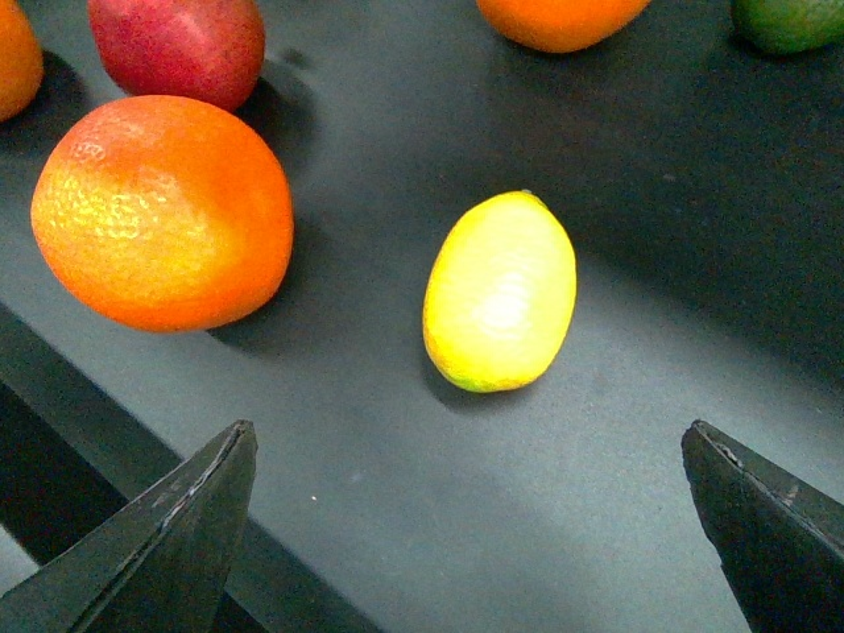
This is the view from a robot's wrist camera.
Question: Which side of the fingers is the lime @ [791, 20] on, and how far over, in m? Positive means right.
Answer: +0.16

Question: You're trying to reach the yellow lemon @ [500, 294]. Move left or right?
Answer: right

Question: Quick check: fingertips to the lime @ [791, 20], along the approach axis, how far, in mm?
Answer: 193

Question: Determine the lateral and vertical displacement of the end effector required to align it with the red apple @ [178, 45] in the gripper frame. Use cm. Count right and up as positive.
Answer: -12, +6

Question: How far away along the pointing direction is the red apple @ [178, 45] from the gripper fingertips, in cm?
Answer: 19

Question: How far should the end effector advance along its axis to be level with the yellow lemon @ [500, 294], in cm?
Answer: 9

